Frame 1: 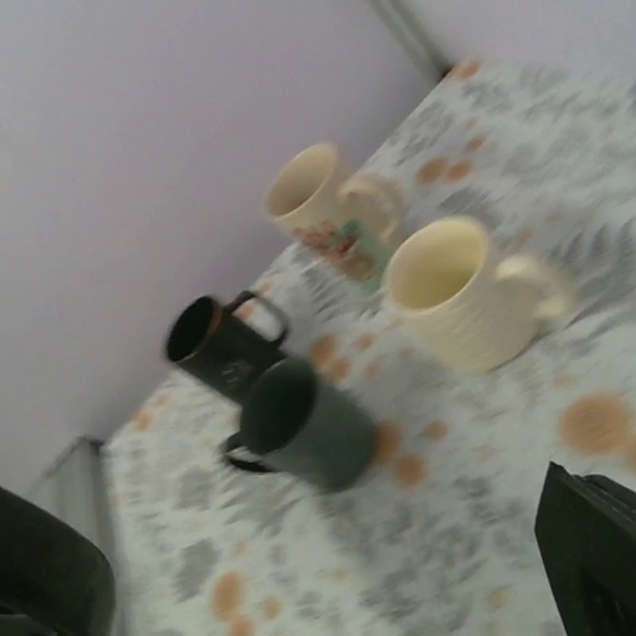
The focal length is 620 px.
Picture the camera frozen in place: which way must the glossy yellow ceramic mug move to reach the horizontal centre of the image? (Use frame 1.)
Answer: left
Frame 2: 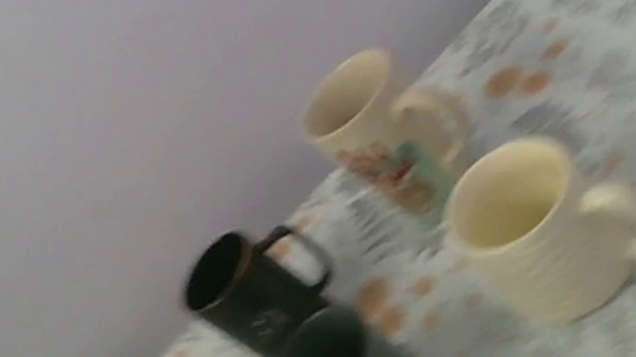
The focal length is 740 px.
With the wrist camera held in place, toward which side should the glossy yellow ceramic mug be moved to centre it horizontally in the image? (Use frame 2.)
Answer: left
